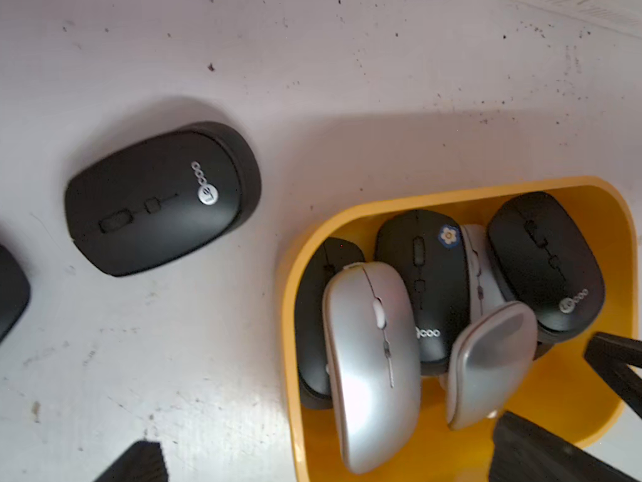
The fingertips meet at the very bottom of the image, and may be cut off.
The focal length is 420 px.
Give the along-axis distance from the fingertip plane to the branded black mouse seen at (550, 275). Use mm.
Estimated 160 millimeters.
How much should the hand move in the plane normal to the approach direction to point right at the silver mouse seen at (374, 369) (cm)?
It's 2.6 centimeters right and 7.2 centimeters down in the gripper's frame.
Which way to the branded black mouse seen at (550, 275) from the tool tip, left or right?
right
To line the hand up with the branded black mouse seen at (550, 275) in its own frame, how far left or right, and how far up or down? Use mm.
Go 141 millimeters right and 55 millimeters down.
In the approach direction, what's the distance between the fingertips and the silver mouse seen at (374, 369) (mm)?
103 millimeters from the fingertips.
